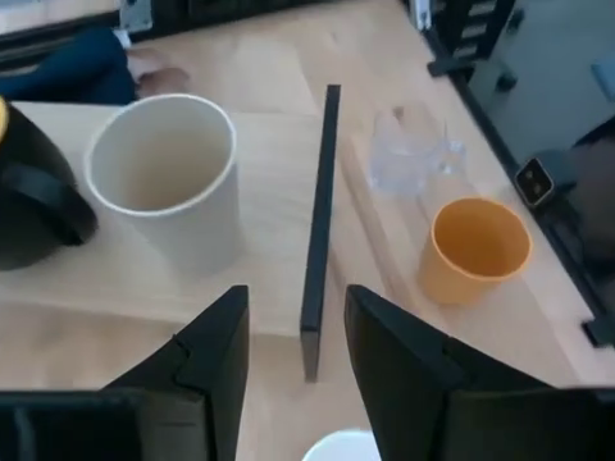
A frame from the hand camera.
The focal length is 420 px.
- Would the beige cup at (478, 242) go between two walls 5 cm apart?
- no
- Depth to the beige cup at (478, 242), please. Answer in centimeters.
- Estimated at 38.8 cm.
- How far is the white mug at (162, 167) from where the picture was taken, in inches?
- That's 10.4 in.
